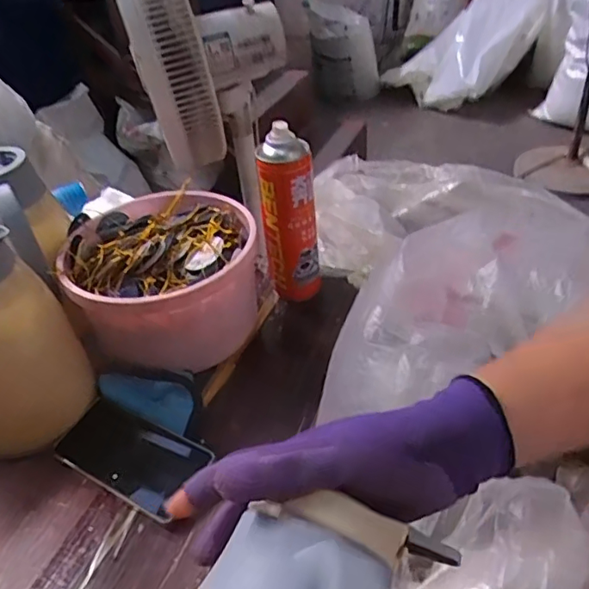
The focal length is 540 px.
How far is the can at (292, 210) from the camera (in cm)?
68.3
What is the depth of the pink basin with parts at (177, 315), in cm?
66.7
